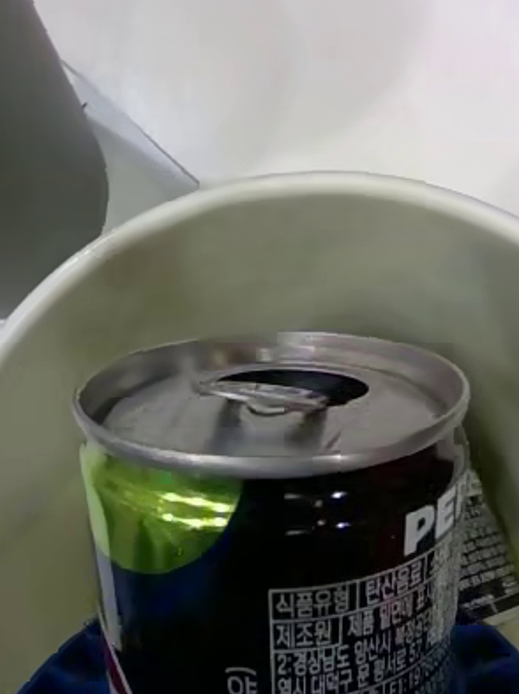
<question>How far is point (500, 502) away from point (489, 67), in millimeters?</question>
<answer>approximately 272 millimeters</answer>
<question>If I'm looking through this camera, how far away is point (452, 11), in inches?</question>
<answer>approximately 17.0 inches</answer>
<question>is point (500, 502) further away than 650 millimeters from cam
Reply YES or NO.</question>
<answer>NO</answer>
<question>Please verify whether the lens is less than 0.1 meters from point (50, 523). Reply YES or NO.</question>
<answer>NO</answer>
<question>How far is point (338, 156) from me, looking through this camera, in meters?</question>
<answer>approximately 0.421 meters</answer>
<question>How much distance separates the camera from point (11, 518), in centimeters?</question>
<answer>approximately 21.4 centimeters</answer>
